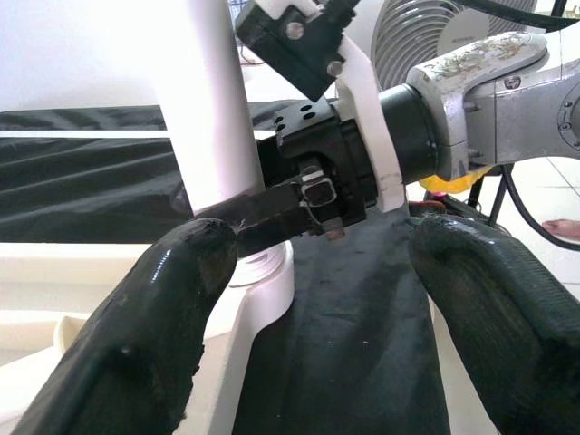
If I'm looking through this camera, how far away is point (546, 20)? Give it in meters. Roughly 0.159 m.
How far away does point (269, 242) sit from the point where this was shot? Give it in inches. Roughly 6.4 in.
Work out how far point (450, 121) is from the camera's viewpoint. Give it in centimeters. Roughly 15.3 cm.
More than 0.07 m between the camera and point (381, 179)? Yes.
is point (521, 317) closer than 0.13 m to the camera Yes.
